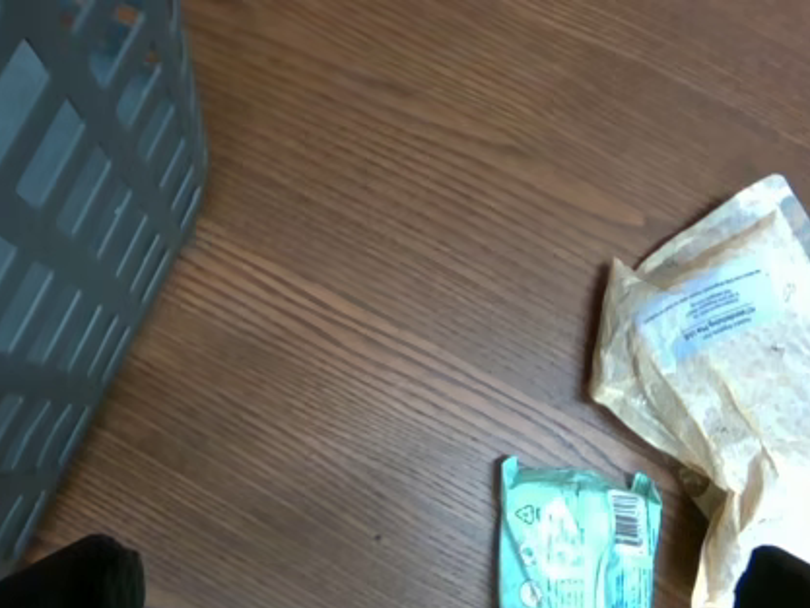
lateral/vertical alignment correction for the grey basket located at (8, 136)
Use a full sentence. The lateral and vertical move bringing the gripper in line with the grey basket is 3.7 inches left and 2.1 inches up.
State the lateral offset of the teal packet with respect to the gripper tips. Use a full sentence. The left/right displacement of the teal packet relative to the tool tip is 2.7 inches right.
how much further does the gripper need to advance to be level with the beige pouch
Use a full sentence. The beige pouch lies ahead of the gripper tips, along the gripper axis, by 7.3 inches.
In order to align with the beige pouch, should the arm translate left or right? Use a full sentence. Relative to the end effector, the beige pouch falls on the right.
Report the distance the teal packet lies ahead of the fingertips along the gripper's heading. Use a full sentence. The axial distance from the jaws to the teal packet is 6.1 inches.
